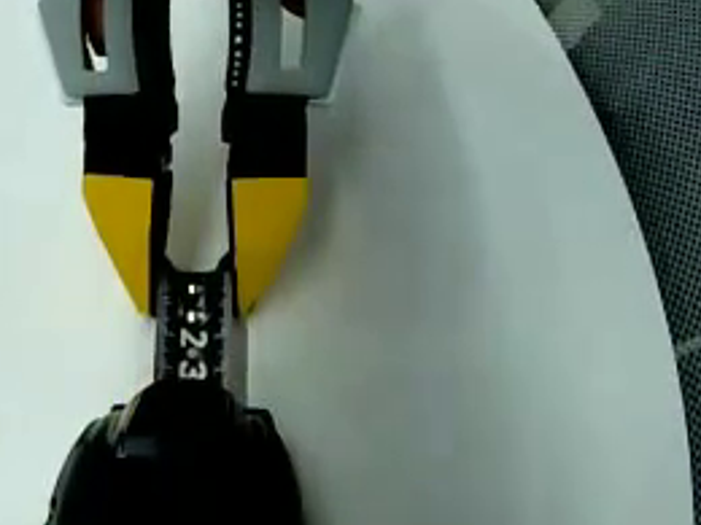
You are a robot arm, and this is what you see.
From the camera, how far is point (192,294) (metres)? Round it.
That's 0.18 metres.
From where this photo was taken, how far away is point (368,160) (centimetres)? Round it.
It's roughly 23 centimetres from the lens.
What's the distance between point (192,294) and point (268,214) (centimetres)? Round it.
Just about 4 centimetres.
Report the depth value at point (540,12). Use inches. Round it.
That's 13 inches.
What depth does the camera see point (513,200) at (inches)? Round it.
Close to 10 inches.
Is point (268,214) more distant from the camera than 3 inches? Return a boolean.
true
